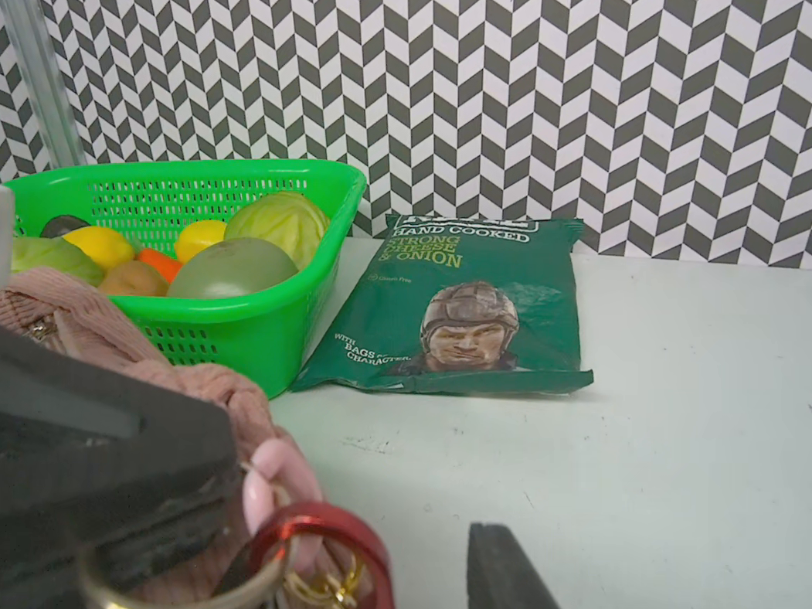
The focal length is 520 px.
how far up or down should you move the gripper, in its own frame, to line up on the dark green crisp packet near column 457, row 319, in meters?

down: 0.116 m

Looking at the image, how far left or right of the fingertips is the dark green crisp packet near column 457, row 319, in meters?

right: 0.083 m

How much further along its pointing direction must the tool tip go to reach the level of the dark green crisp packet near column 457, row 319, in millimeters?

roughly 247 mm

